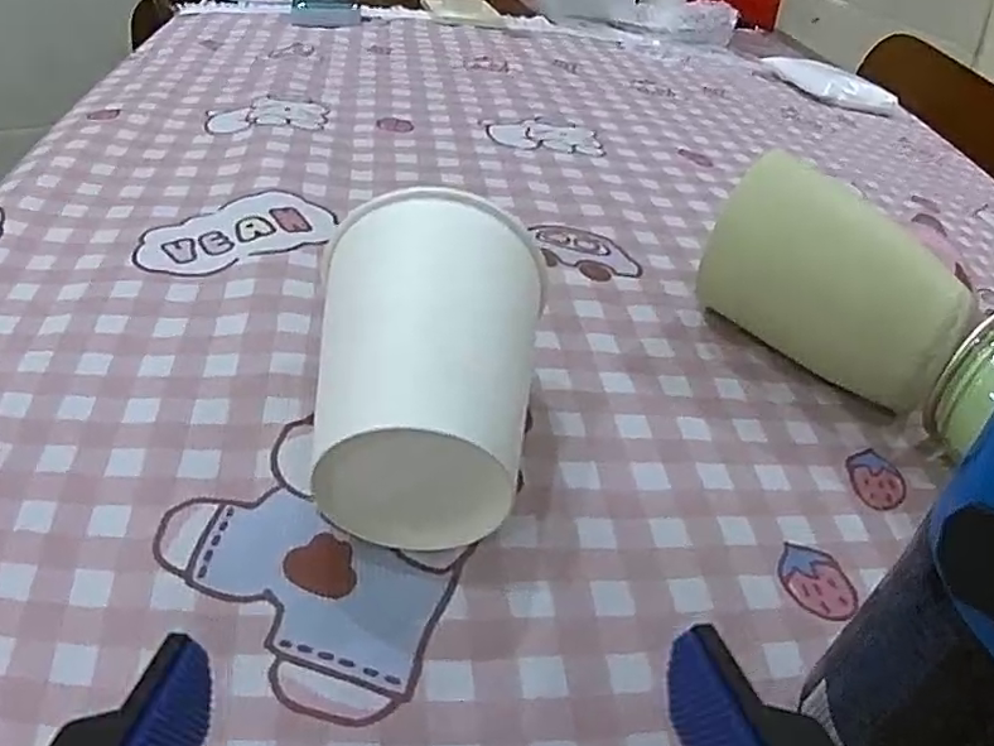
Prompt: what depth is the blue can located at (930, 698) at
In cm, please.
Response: 12.5 cm.

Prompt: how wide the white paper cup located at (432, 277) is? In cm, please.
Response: 5.7 cm.

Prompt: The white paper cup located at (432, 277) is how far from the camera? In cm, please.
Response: 20.9 cm.

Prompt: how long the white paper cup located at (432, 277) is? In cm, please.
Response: 10.7 cm.

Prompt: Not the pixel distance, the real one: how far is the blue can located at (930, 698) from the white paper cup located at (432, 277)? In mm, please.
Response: 161 mm.

